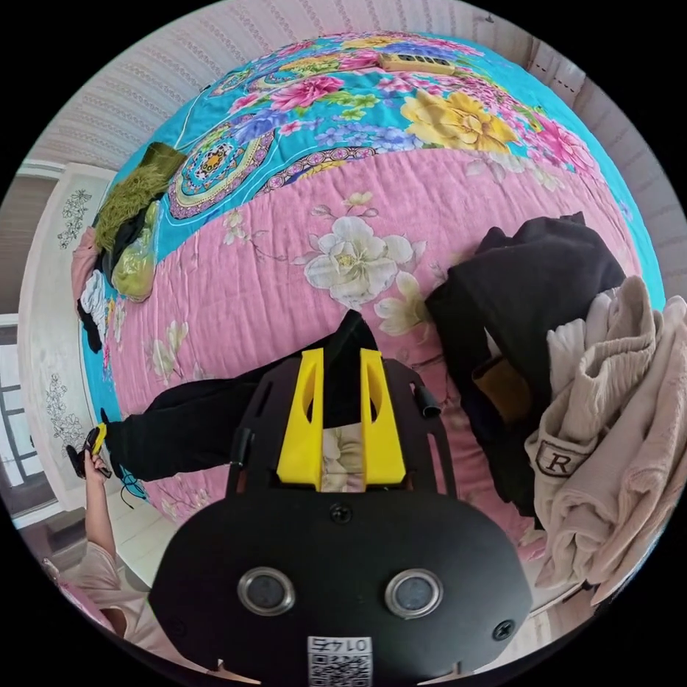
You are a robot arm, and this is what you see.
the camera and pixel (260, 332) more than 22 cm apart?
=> yes
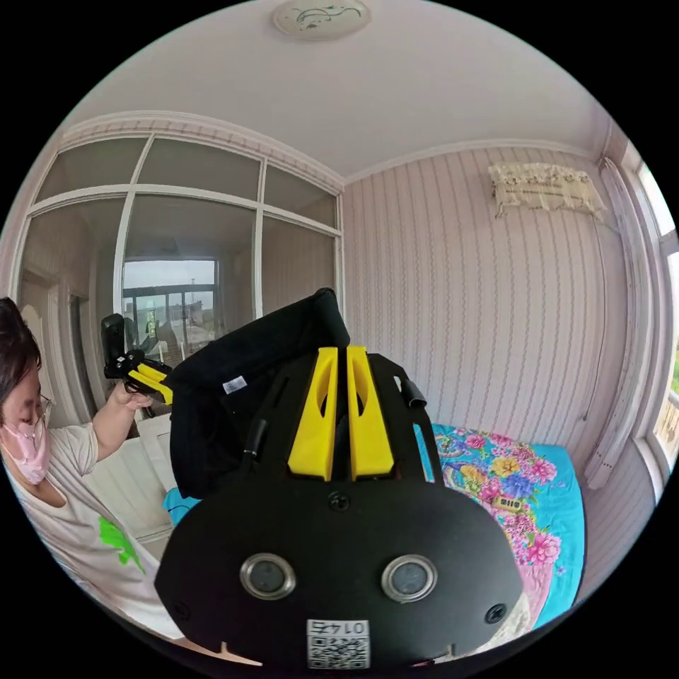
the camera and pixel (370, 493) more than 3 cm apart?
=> yes
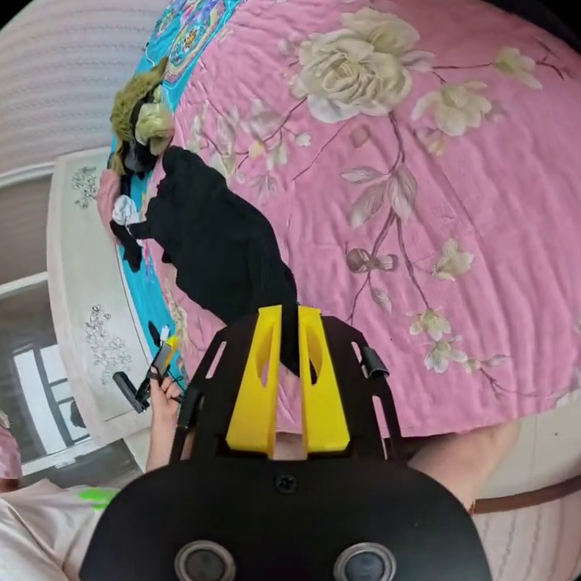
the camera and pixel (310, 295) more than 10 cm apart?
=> yes
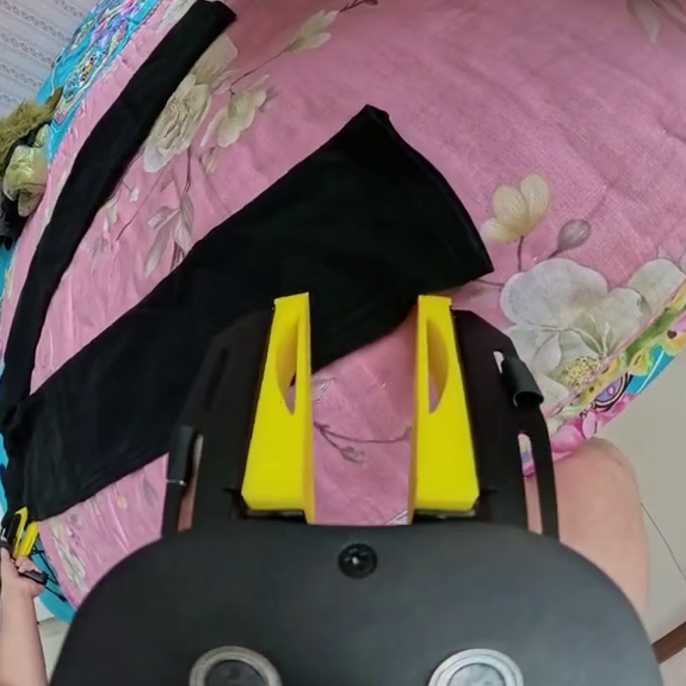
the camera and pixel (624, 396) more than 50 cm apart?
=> no
